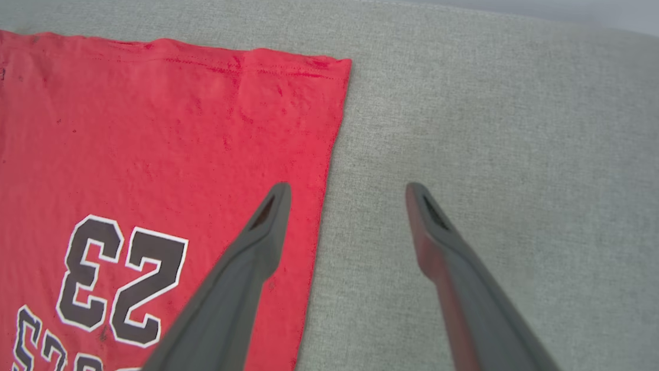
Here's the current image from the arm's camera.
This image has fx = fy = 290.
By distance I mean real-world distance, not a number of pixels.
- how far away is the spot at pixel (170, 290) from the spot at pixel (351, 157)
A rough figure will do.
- About 0.16 m apart.
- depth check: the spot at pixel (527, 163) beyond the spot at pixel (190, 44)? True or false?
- False.
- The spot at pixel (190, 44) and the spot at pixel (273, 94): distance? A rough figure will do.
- Approximately 0.08 m.
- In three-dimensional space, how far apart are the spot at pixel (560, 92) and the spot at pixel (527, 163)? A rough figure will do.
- Around 0.06 m, point to point.
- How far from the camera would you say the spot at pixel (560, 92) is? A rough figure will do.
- The depth is 0.20 m.
